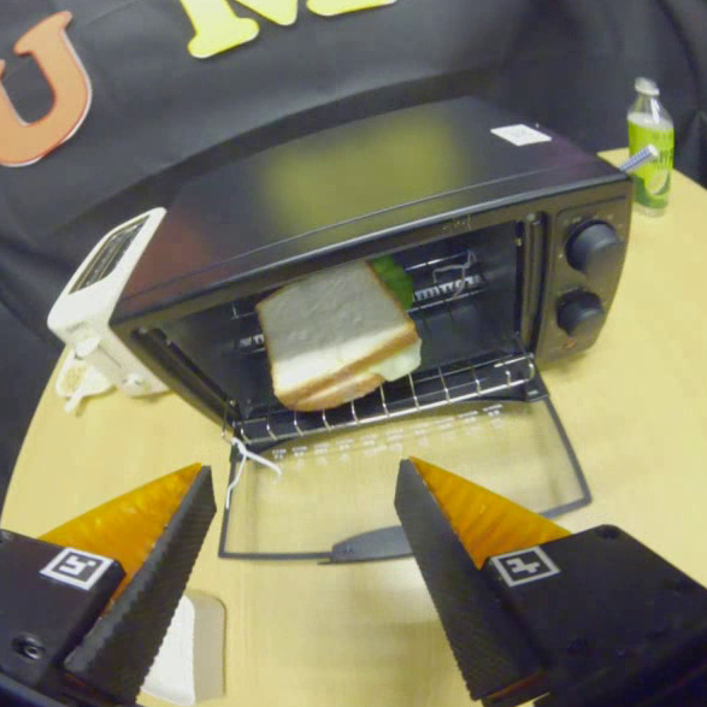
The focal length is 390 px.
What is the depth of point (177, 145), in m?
0.513
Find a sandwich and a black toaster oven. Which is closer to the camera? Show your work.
Sandwich: at (342, 342), depth ≈ 23.5 cm
Black toaster oven: at (439, 186), depth ≈ 17.6 cm
Comparison: 17.6 < 23.5
Closer to the camera: black toaster oven
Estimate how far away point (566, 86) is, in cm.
43.5
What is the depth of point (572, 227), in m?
0.161
